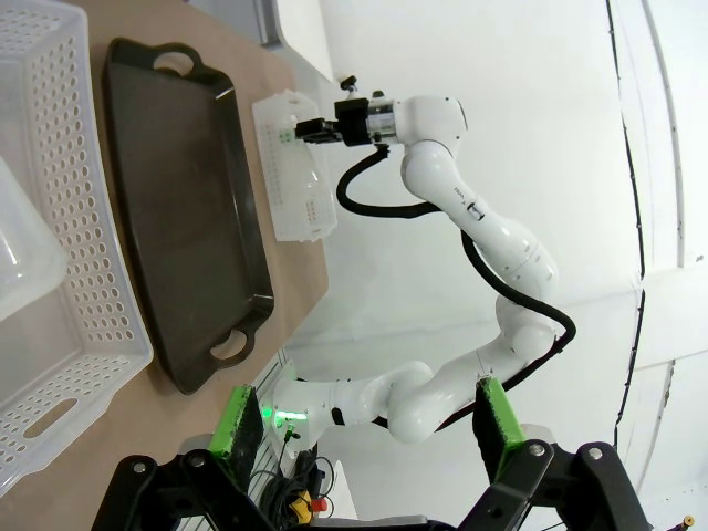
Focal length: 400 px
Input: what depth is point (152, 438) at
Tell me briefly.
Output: 35.6 cm, roughly.
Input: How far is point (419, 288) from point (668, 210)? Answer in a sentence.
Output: The distance is about 121.1 cm.
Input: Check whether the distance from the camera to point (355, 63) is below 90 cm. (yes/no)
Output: no
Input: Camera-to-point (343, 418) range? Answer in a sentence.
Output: The depth is 95.4 cm.
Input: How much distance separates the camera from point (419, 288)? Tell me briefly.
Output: About 173.4 cm.
